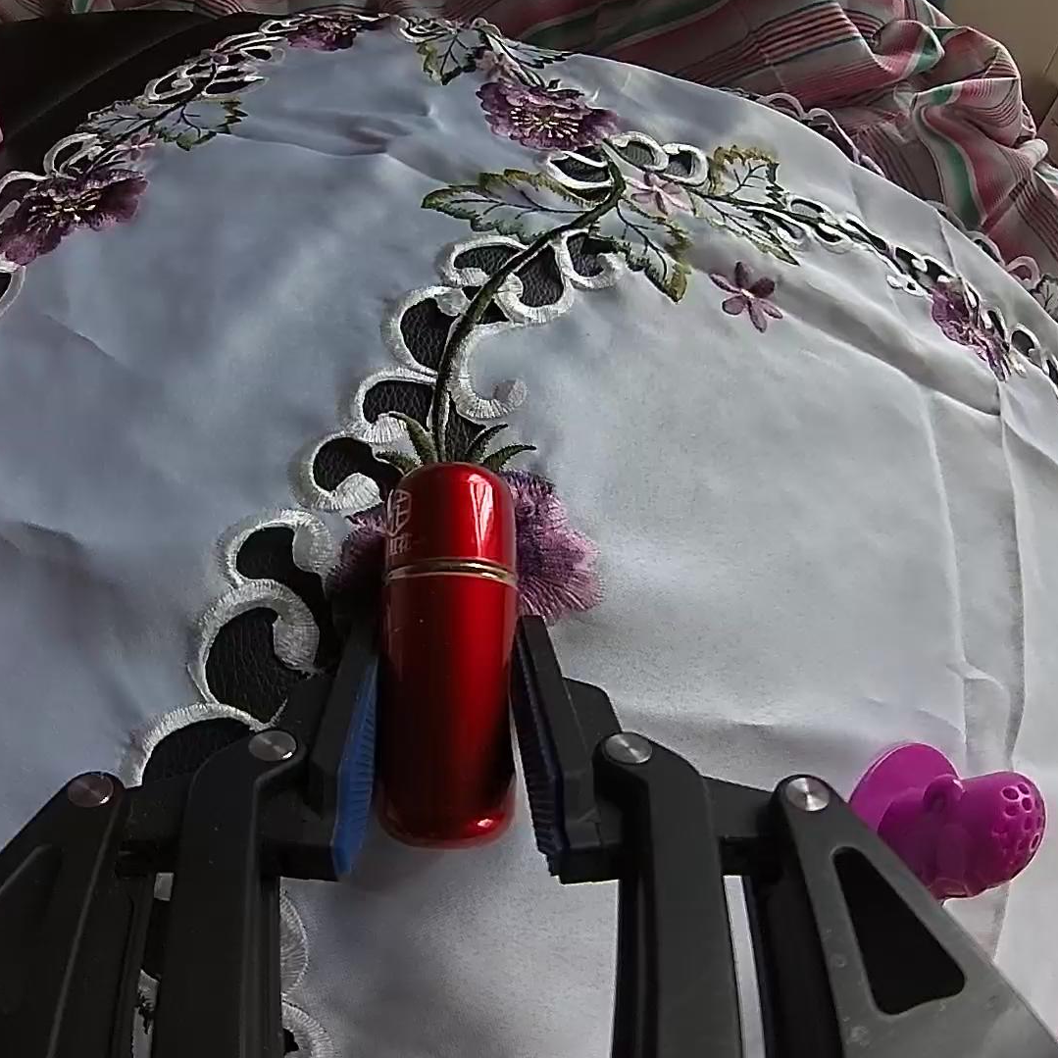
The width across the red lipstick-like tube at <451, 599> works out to 2.2 cm.
